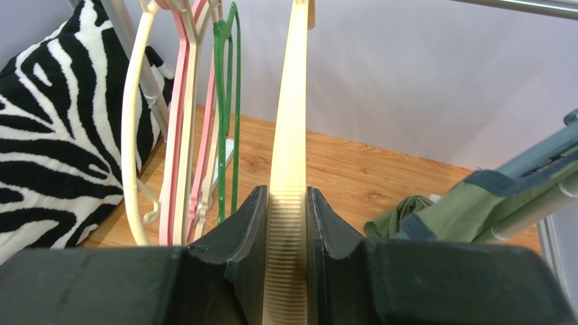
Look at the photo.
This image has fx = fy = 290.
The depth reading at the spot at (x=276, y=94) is 29.7 in.
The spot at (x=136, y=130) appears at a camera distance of 26.3 in.
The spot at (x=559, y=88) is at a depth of 20.6 in.
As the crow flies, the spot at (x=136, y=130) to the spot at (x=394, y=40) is 23.0 in.
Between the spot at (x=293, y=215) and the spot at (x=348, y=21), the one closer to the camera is the spot at (x=293, y=215).
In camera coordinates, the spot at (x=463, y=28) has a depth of 19.5 in.
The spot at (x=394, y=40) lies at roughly 21.6 in from the camera.
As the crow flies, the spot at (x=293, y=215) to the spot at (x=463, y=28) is 21.2 in.
